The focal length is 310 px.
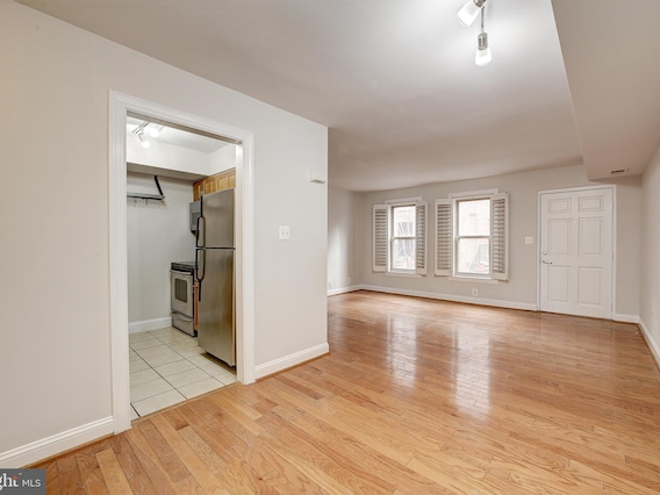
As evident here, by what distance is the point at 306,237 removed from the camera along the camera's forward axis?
3143 mm

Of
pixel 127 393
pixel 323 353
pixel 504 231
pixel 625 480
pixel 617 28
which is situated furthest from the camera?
pixel 504 231

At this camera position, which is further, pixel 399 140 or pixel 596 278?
pixel 596 278

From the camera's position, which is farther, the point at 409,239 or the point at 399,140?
the point at 409,239

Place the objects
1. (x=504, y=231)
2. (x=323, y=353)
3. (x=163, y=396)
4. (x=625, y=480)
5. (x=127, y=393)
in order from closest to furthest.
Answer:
(x=625, y=480) < (x=127, y=393) < (x=163, y=396) < (x=323, y=353) < (x=504, y=231)

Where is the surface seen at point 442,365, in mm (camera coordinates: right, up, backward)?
(1114, -1166, -3034)

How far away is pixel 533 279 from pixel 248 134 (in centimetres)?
530

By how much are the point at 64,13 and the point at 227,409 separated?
2613 mm

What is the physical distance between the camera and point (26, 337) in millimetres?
1697

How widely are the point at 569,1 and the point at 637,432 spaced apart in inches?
96.9

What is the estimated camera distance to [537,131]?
3411 millimetres

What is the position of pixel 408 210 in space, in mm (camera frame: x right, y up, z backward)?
(1862, 864, -7249)

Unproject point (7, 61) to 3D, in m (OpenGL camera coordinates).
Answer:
(-1.66, 0.96, -1.64)

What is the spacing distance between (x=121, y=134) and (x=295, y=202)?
145 cm

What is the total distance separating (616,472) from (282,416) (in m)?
1.92

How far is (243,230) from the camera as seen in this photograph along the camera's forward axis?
2.64m

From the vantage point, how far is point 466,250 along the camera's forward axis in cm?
624

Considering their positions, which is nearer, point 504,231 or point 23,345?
point 23,345

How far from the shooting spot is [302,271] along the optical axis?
3117 mm

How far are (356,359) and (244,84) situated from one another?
2732 millimetres

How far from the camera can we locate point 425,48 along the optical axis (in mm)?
1922

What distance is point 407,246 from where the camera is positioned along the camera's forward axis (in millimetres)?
7270

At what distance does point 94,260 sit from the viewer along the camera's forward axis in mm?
1914
